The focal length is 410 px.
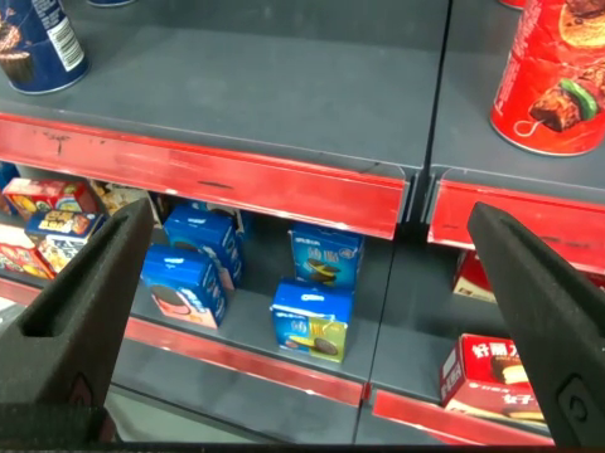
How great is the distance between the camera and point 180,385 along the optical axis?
101.8 cm

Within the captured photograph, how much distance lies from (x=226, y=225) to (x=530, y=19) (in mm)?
461

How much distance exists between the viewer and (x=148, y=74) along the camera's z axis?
340 mm

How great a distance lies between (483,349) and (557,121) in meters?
0.34

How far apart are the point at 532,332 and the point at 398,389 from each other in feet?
1.77

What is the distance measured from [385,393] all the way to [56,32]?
1.883ft

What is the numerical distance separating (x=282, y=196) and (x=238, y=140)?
50 millimetres

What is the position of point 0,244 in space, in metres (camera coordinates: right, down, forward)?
(-0.496, 0.030, 0.649)

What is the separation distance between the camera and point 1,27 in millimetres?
286

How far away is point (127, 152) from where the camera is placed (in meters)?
0.30

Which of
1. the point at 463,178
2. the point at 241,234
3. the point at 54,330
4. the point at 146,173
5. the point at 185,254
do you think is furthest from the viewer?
the point at 241,234

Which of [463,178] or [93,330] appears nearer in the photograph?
[93,330]

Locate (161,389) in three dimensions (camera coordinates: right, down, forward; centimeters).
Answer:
(-35.6, 41.3, 102.3)

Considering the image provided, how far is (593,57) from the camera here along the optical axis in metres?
0.21

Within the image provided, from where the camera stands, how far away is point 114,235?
0.10 meters

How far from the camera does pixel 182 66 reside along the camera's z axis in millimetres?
345

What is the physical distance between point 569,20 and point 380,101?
120mm

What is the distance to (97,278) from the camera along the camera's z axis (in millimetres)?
85

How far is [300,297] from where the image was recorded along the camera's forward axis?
0.53 meters

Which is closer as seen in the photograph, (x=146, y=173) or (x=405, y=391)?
(x=146, y=173)

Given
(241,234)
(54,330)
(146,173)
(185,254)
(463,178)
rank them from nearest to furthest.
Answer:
(54,330)
(463,178)
(146,173)
(185,254)
(241,234)

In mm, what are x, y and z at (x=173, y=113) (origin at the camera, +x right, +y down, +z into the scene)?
(-97, -85, 304)

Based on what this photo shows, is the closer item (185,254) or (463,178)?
(463,178)
